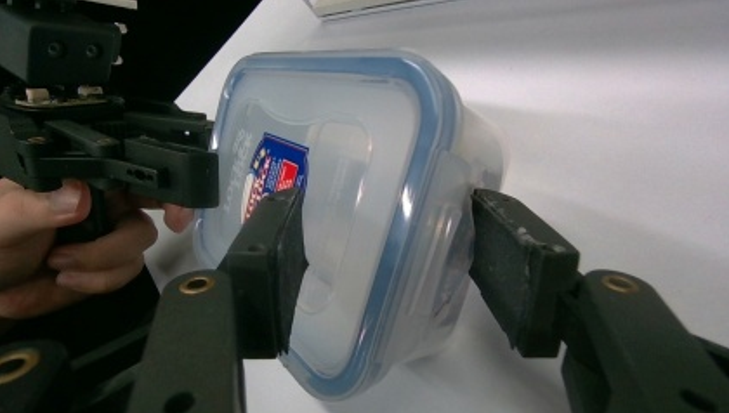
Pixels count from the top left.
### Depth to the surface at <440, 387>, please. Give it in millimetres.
The surface at <440, 387> sits about 123 millimetres away.

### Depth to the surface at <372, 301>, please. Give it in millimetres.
The surface at <372, 301> sits about 84 millimetres away.

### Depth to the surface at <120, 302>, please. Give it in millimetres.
The surface at <120, 302> sits about 254 millimetres away.

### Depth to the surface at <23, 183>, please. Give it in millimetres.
The surface at <23, 183> sits about 155 millimetres away.

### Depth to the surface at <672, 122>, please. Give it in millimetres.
The surface at <672, 122> sits about 123 millimetres away.

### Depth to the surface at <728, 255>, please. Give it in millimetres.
The surface at <728, 255> sits about 98 millimetres away.

